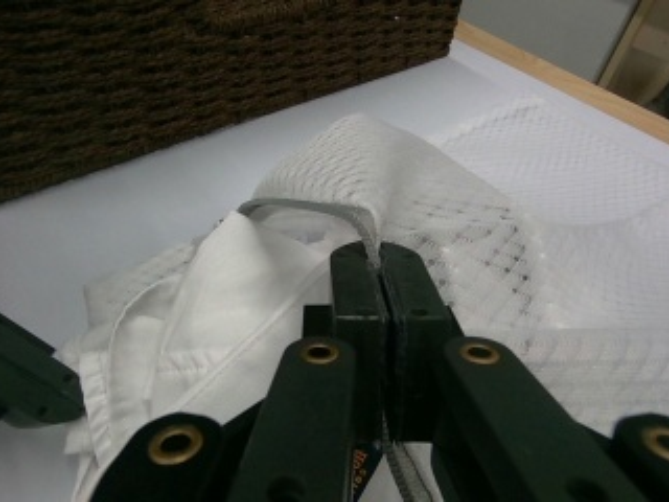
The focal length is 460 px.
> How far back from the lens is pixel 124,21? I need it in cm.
22.6 cm
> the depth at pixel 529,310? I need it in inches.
8.2 in
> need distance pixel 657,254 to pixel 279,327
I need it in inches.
9.3 in
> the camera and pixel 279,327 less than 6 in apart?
yes
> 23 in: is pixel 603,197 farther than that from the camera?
no
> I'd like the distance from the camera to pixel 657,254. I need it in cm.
25.0 cm
